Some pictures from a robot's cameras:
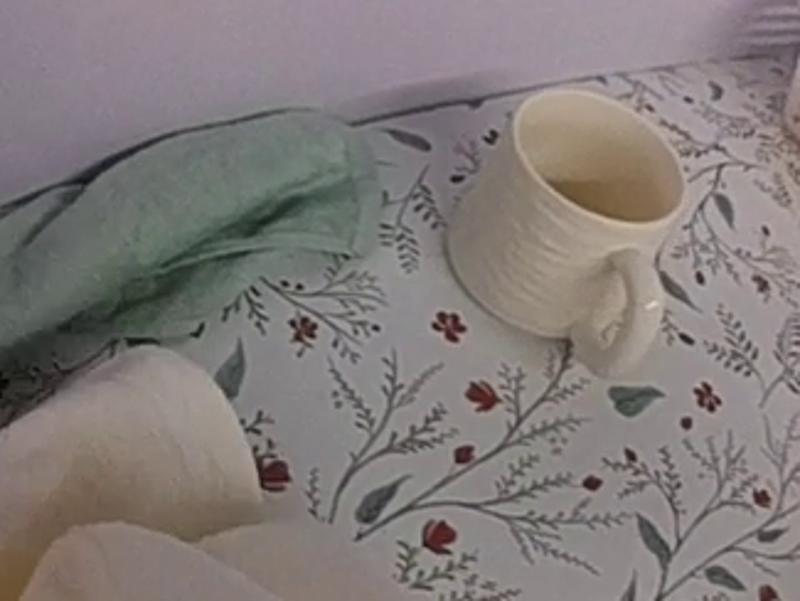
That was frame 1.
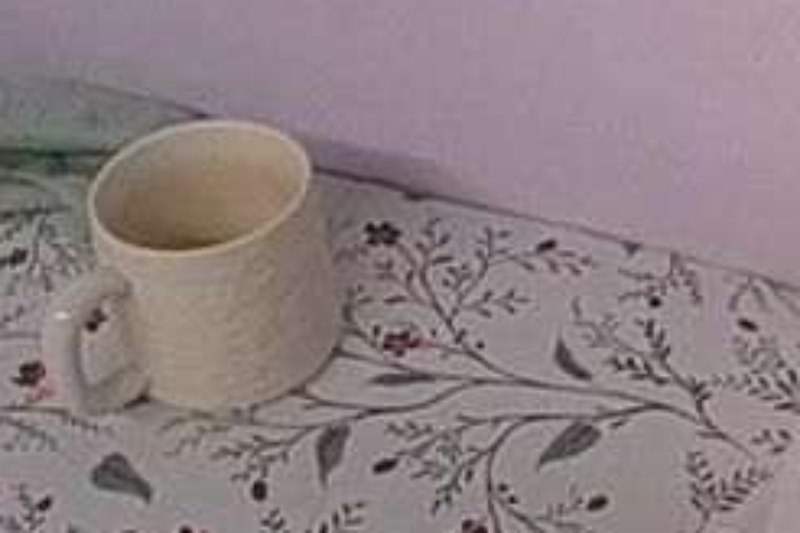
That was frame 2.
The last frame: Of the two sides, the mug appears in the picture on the left.
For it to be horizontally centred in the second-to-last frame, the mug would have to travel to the left.
